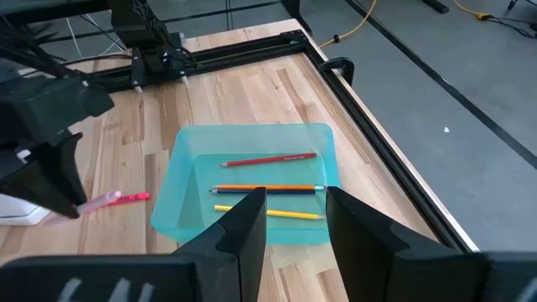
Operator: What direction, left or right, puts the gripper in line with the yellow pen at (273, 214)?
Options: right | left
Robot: left
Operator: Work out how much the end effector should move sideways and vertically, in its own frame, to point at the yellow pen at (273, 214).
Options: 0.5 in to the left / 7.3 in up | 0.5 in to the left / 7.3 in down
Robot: 0.5 in to the left / 7.3 in down
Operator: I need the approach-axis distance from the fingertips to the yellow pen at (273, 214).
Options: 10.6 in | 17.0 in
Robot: 10.6 in
